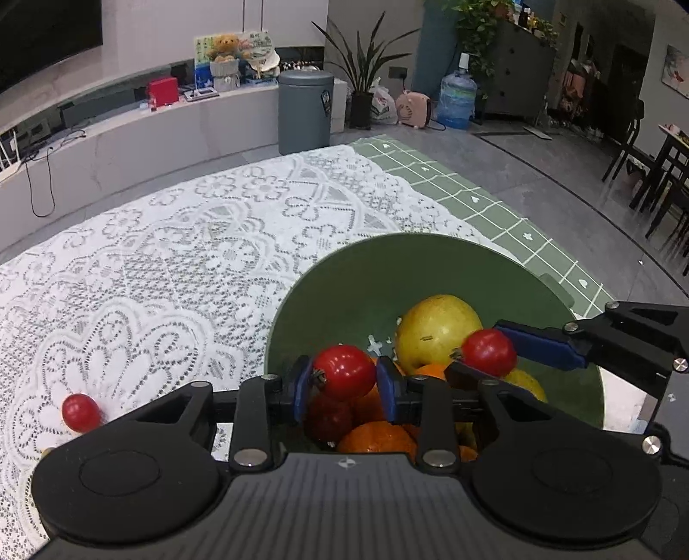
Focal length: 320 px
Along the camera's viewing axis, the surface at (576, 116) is 3.3 m out.
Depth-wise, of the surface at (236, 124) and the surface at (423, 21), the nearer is the surface at (236, 124).
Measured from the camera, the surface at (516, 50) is 1.8 m away.
